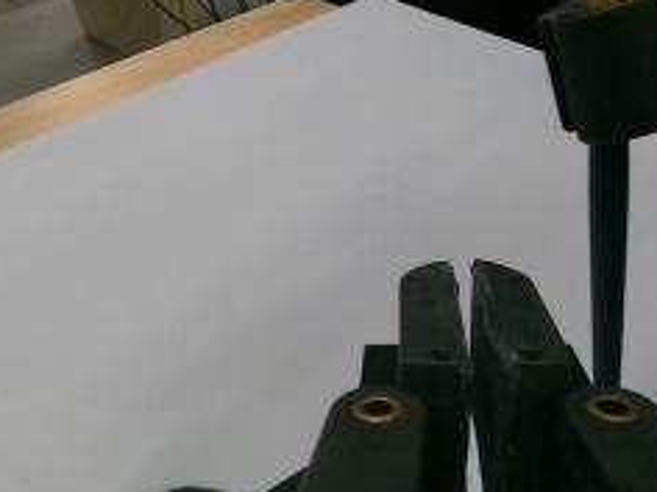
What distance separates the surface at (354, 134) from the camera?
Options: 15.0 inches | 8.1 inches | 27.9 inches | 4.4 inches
15.0 inches
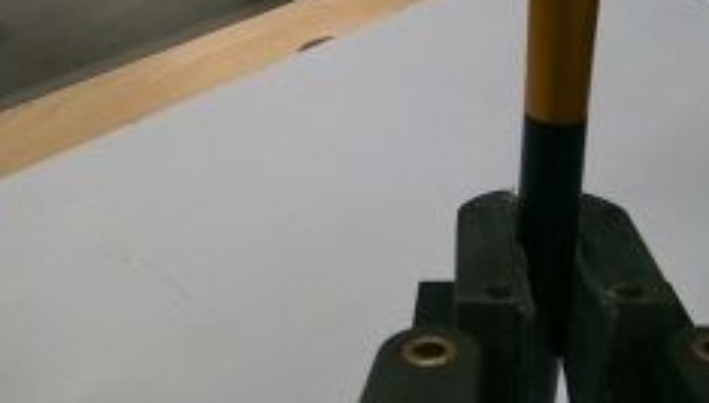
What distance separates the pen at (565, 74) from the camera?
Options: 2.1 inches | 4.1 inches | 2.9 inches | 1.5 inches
2.9 inches
